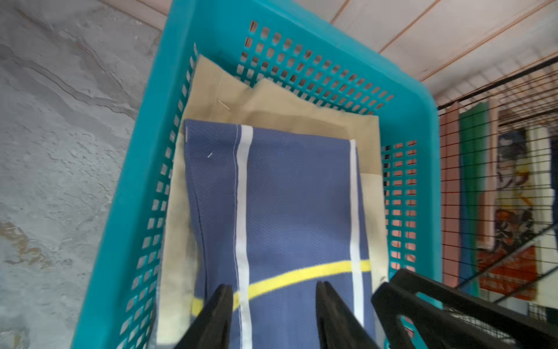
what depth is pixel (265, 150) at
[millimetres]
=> Roughly 129 mm
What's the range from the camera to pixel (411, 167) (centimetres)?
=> Roughly 19.1 cm
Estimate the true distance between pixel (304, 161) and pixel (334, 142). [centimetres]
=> Roughly 2.8 cm
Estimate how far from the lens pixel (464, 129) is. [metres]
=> Roughly 0.232 m
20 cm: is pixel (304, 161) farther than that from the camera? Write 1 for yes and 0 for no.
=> 0
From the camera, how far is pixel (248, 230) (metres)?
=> Roughly 0.121 m
